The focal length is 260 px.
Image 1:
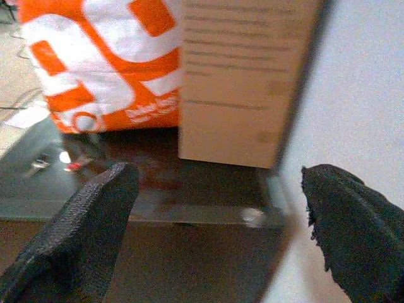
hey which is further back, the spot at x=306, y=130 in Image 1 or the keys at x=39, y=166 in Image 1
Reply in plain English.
That's the keys at x=39, y=166 in Image 1.
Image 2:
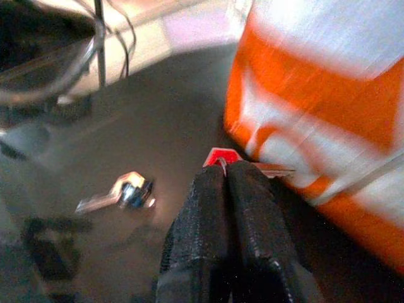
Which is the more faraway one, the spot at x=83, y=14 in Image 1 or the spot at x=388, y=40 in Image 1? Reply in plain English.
It's the spot at x=83, y=14 in Image 1.
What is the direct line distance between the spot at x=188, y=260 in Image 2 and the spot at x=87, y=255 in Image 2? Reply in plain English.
Close to 101 millimetres.
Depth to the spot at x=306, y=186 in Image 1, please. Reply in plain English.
I'd say 104 millimetres.
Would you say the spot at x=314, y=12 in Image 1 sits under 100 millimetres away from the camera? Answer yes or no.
No.
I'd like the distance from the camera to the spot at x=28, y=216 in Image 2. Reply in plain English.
Roughly 139 millimetres from the viewpoint.
